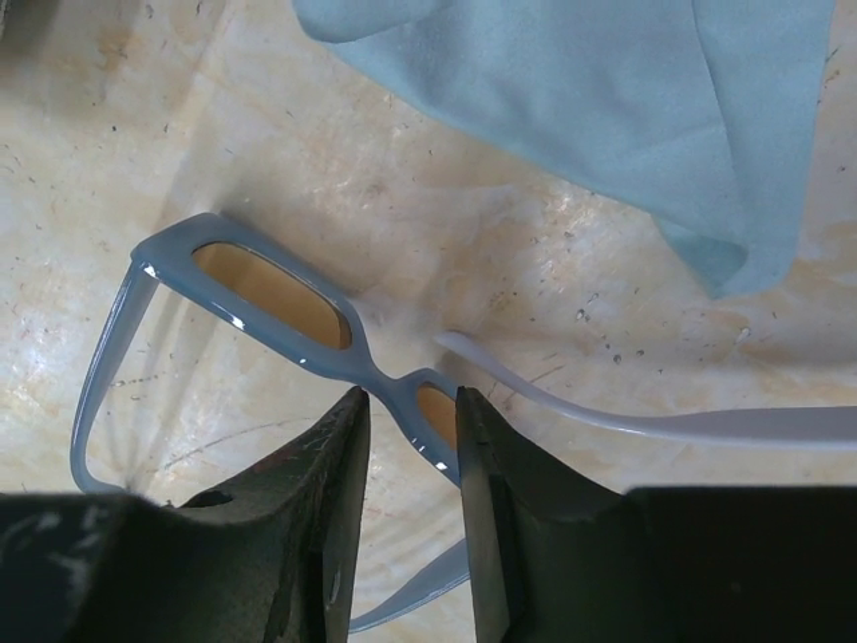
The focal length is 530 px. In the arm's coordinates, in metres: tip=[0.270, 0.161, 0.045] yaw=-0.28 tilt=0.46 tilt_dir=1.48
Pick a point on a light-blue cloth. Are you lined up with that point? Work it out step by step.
Light-blue cloth: at (667, 106)
Spot straight below the gripper: (425, 345)
Gap right in the image ≈ 0.062 m
Gap up in the image ≈ 0.076 m
Image right, in the arm's axes = (cos(yaw), sin(yaw)) = (cos(-0.28), sin(-0.28)) = (0.961, -0.276)
Image up, in the arm's axes = (-sin(yaw), cos(yaw)) = (0.276, 0.961)
Move = gap right × image right + gap up × image up = 0.062 × (0.961, -0.276) + 0.076 × (0.276, 0.961) = (0.081, 0.056) m
Target = tip + move = (0.270, 0.161) + (0.081, 0.056) = (0.351, 0.217) m
Length of the move = √(0.081² + 0.056²) = 0.098 m
Lined up (within 0.02 m)? 0.098 ≥ 0.02, so no
